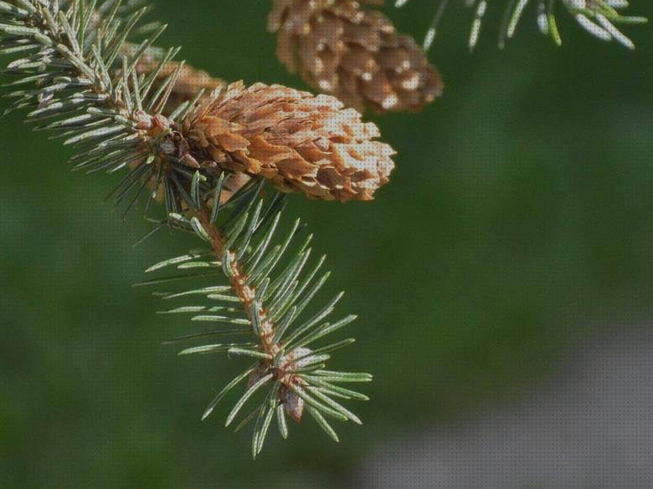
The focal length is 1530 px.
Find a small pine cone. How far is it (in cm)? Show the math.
Position in the image: (290, 140)
Edge pixels: (189, 114), (391, 168)
Apparent size = sqrt((391 - 189)^2 + (168 - 114)^2) = 209 px
Real size ≈ 5.7 cm
Depth = focal length * real size / apparent size = 1530 * 5.7 / 209 = 41.7 cm
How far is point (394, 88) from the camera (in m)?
0.497
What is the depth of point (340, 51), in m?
0.491
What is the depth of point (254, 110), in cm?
42.1
